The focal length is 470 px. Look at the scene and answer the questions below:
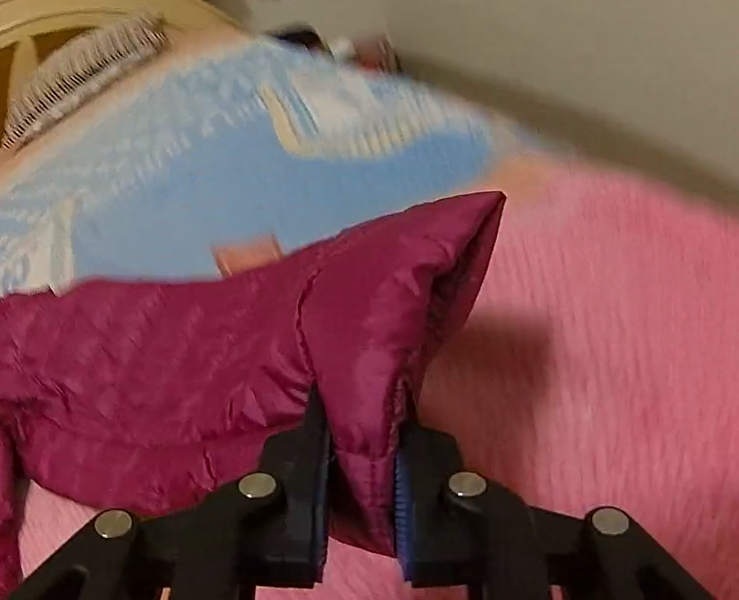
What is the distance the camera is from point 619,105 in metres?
1.063

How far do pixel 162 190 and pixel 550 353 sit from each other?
0.420 meters

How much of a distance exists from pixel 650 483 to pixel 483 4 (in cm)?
148.5

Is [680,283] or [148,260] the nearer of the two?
[680,283]

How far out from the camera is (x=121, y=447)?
21.8 cm

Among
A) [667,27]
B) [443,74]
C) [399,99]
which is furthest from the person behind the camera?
[443,74]

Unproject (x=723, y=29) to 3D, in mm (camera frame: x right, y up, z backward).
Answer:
(763, 553, -656)

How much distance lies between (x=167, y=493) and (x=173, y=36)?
1561 mm

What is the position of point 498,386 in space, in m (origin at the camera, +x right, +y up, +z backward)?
(0.058, -0.039, -0.206)

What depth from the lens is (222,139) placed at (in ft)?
1.651

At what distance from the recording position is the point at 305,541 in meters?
0.070

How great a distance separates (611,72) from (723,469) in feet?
3.941

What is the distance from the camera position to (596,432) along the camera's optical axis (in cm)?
17.6

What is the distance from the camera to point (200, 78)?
2.548ft

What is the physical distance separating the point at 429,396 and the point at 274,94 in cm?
48.4

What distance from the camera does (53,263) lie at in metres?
0.445

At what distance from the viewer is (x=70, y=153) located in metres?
0.772

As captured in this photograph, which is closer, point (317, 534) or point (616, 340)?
point (317, 534)

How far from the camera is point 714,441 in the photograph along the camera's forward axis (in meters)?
0.152

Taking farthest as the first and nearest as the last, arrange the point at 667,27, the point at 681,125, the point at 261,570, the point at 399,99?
1. the point at 681,125
2. the point at 667,27
3. the point at 399,99
4. the point at 261,570

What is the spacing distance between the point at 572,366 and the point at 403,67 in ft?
6.456

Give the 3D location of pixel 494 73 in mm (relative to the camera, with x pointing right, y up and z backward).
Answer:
(432, 762, -1427)

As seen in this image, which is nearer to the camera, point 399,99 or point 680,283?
point 680,283
